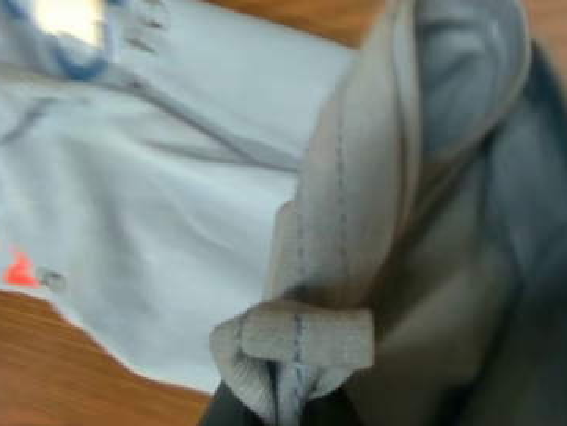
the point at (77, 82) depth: 253 mm.
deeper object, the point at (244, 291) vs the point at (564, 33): The point at (244, 291).
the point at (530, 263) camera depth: 177 mm.
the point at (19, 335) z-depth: 312 mm.
